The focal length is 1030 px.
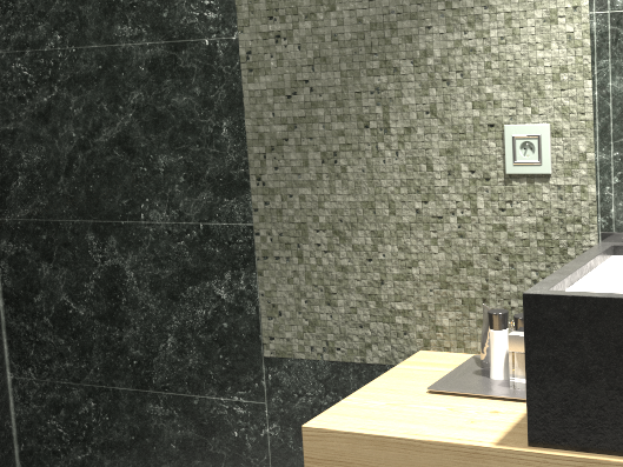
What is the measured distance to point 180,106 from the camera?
10.4ft

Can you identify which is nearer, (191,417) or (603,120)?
(603,120)

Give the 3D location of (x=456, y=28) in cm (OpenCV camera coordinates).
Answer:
(38, -54, 267)

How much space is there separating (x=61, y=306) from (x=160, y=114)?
78 centimetres

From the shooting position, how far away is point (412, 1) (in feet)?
8.92

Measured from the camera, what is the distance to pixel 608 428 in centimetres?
199

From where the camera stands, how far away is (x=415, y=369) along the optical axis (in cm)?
269

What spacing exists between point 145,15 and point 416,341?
1.28m

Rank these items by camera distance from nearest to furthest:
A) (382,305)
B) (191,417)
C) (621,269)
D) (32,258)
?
(621,269) < (382,305) < (191,417) < (32,258)

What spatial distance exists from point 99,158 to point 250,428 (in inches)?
38.3

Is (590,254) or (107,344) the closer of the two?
(590,254)

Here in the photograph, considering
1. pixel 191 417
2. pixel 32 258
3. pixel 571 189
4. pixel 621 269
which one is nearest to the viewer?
pixel 621 269

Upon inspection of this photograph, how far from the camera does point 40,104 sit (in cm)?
344

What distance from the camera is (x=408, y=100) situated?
9.10ft

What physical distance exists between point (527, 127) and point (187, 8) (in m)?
1.11

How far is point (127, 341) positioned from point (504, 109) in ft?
4.90

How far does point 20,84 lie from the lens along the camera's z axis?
3470mm

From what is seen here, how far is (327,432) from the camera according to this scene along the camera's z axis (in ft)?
7.56

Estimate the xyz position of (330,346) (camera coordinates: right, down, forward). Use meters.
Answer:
(0.06, 0.33, 3.03)

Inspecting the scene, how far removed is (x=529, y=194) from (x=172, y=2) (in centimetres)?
123

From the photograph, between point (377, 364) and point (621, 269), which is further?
point (377, 364)

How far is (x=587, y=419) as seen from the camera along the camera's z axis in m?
2.01

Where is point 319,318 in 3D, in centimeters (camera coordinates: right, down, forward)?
(3, 25, 303)
